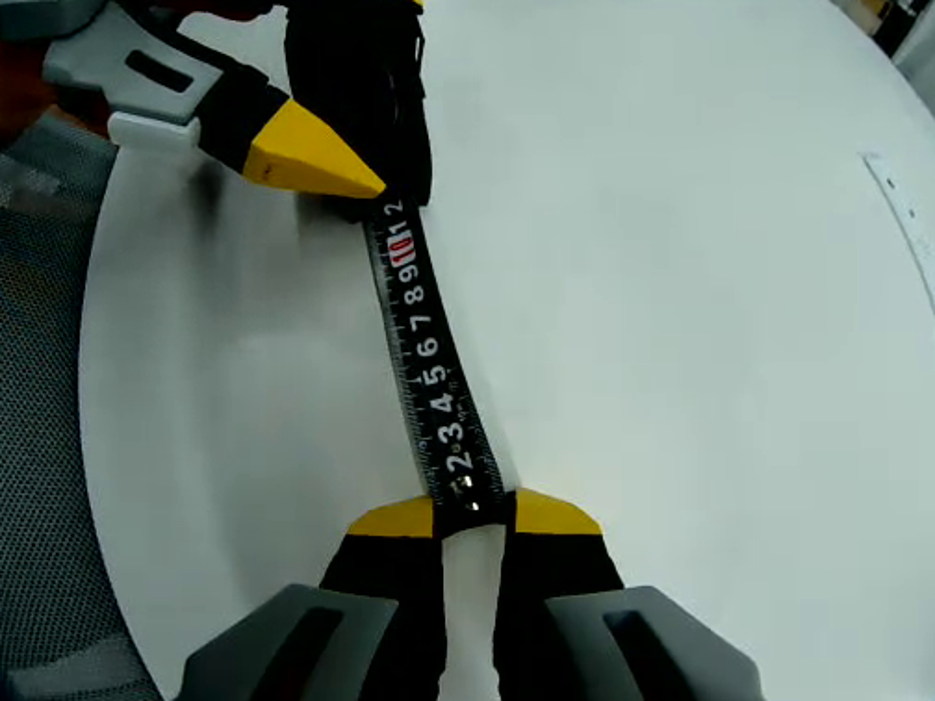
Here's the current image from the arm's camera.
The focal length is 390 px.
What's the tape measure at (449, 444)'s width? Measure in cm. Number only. 2.0
